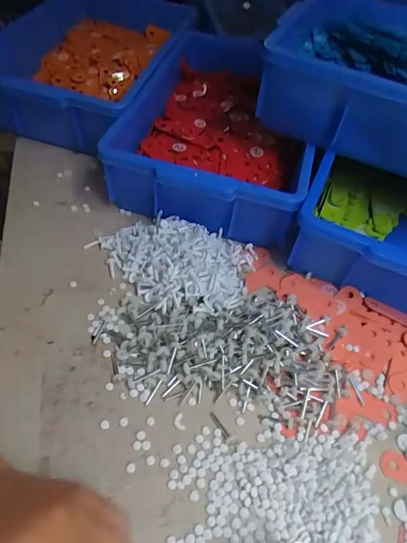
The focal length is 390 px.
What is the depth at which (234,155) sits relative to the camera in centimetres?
52.6

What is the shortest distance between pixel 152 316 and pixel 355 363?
0.714 ft

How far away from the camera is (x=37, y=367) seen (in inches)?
14.51

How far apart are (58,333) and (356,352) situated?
1.011 ft

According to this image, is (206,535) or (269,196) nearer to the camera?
(206,535)

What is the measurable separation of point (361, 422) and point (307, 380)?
0.204 ft

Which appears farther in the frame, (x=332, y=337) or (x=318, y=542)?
(x=332, y=337)

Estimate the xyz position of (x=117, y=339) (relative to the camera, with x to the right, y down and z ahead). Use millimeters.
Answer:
(-89, 70, 398)

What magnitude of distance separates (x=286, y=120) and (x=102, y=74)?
0.333m

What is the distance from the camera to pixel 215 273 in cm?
43.1

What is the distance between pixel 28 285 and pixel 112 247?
0.334 feet

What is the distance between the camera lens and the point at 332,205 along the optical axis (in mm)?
514

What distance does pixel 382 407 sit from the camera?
1.252ft

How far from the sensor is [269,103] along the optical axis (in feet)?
1.538

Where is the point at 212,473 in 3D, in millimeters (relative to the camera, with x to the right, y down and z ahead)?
(7, 174, 332)

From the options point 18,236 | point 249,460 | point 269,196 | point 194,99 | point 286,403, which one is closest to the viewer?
point 249,460

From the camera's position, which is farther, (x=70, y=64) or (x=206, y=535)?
(x=70, y=64)

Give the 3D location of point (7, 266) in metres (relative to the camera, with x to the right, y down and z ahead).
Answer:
(-0.225, -0.006, 0.442)

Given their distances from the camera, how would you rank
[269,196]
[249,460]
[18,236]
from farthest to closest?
[18,236]
[269,196]
[249,460]

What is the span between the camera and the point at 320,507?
322mm

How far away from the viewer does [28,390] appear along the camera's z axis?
0.356 meters

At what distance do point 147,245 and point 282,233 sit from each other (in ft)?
0.526

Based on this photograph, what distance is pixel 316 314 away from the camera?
0.424m
